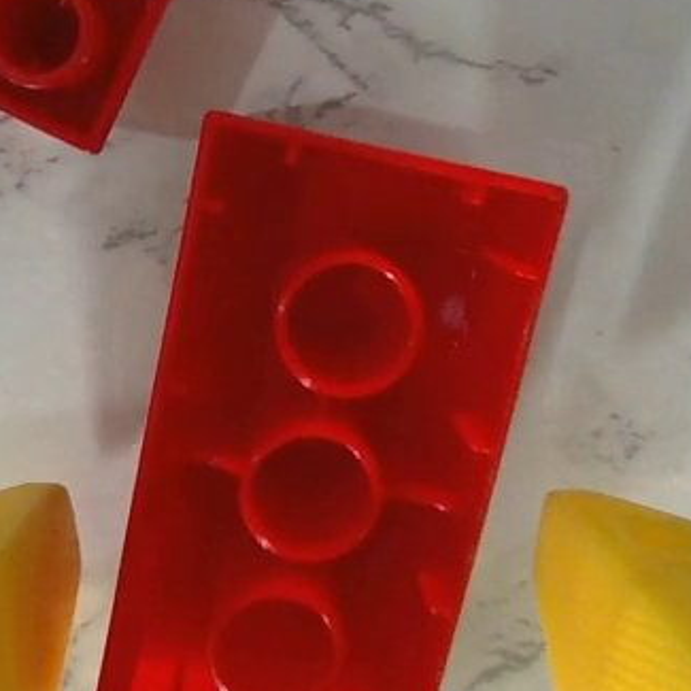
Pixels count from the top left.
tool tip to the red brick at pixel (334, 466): 1 inch
